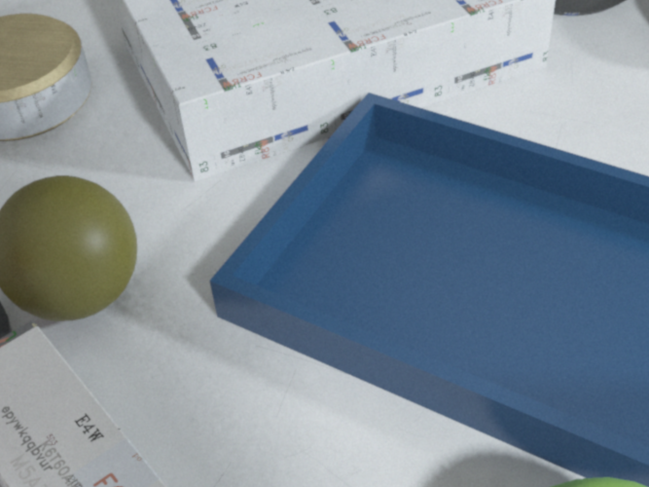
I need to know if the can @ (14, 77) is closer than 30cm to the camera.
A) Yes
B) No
B
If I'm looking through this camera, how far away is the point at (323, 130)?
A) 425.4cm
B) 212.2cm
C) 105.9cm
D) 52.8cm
D
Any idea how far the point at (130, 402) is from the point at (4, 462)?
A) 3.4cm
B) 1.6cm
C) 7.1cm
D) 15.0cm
C
